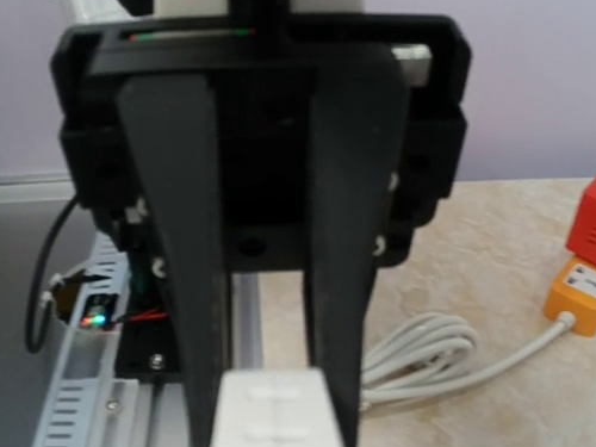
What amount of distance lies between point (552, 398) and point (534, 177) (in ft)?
1.229

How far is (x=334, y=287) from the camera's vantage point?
0.339 ft

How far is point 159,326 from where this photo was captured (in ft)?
1.528

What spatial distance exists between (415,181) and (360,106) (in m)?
0.045

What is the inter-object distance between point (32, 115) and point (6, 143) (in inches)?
2.04

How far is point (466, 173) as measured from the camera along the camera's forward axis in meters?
0.721

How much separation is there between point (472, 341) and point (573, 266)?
13.8cm

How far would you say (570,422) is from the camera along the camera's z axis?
1.321 feet

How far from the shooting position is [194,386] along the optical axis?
0.313ft

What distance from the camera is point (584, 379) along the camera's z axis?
1.424 ft

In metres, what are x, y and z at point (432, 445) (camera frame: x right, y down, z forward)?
(0.091, 0.149, 0.392)

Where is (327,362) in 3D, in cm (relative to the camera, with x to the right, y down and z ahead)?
(0.5, 2.3, 9.8)

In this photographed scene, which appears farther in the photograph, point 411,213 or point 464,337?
point 464,337

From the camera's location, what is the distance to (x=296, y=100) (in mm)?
129

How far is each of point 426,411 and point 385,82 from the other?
1.124ft

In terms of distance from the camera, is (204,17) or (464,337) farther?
(464,337)

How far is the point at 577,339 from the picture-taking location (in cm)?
47.0

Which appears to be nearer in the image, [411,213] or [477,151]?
[411,213]

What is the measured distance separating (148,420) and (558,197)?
488 mm

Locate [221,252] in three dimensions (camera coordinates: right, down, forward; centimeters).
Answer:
(-1.4, 0.5, 10.7)

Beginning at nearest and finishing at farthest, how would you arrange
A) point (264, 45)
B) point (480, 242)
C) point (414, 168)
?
point (264, 45) < point (414, 168) < point (480, 242)

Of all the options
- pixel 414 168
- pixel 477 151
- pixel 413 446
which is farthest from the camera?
pixel 477 151

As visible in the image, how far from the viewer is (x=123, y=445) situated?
38.9 cm
